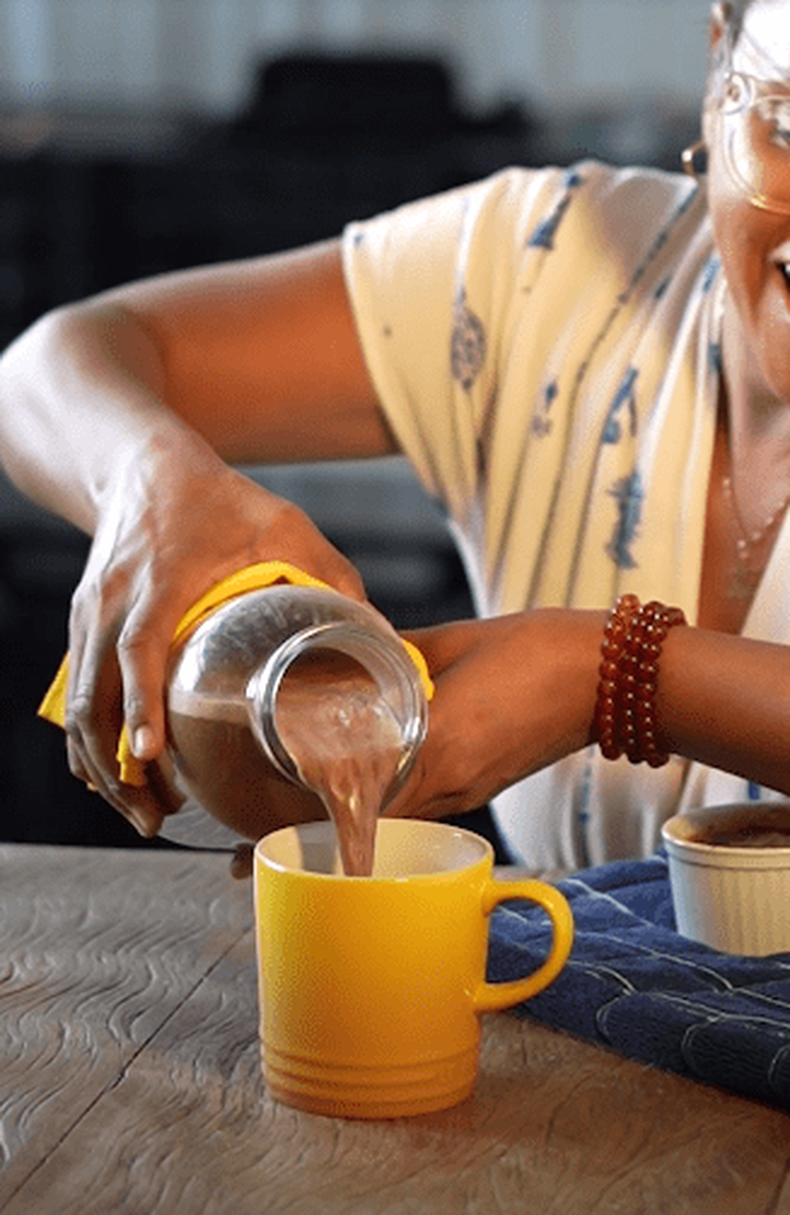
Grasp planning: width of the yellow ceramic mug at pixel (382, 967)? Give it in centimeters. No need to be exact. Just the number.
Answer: 10
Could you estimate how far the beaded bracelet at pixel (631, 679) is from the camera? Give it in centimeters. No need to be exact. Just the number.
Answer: 129
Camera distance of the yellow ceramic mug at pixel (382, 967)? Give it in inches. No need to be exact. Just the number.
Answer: 42
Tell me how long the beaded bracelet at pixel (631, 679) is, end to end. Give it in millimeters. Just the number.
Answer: 72
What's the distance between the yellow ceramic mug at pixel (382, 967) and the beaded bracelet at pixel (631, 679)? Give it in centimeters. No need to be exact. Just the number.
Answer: 27
